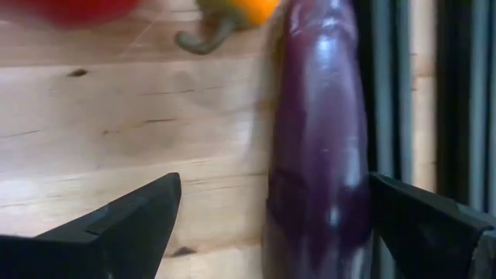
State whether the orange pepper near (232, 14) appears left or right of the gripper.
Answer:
left
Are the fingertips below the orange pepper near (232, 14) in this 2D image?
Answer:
yes
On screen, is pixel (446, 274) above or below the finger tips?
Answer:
below
